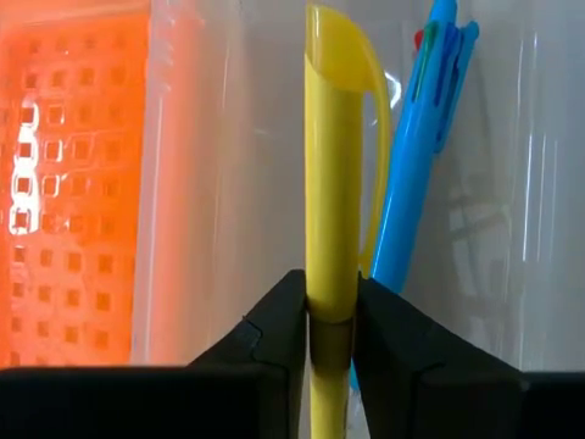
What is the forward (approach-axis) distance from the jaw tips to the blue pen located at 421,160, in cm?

~3.6 cm.

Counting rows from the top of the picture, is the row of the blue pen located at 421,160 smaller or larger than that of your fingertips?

Smaller.

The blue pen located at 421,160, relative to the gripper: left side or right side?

Right.

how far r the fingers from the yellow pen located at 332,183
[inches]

~1.7 in.

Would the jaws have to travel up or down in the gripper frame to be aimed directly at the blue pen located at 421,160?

Up.

